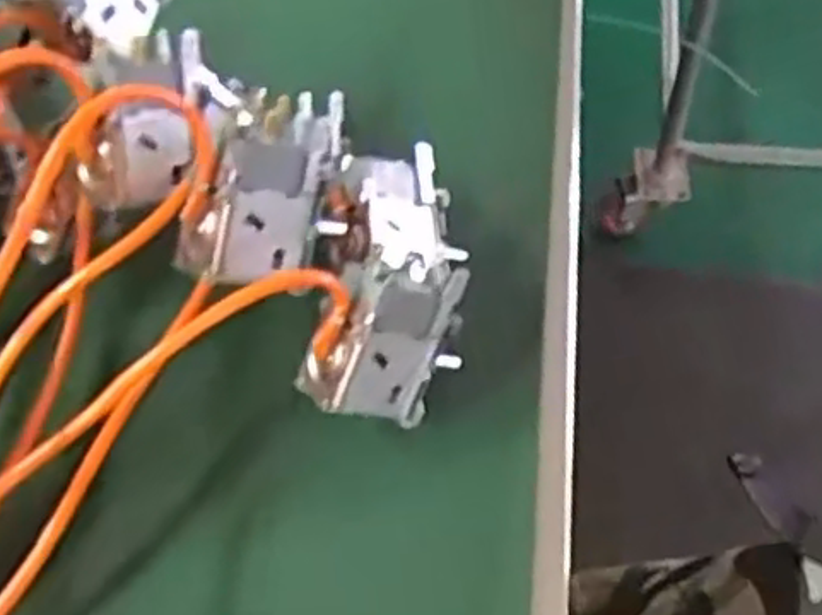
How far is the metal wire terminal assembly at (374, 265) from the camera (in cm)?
36.3
